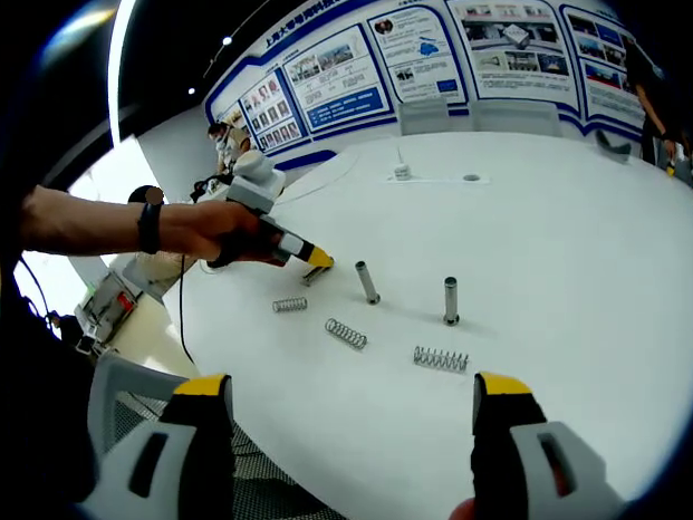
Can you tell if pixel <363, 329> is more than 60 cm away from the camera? no
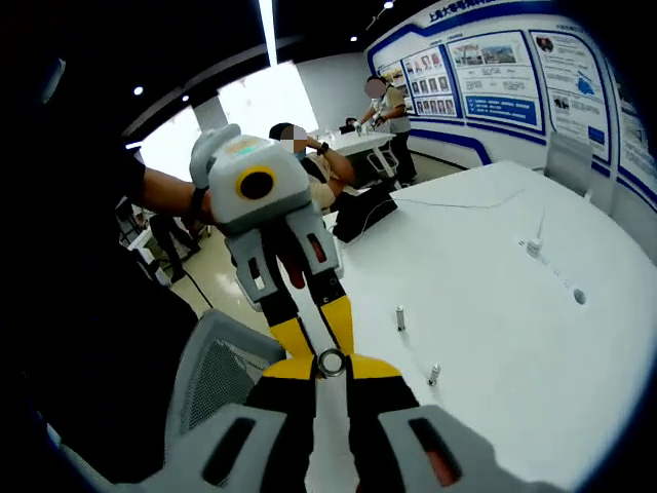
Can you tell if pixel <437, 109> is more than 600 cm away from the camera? no
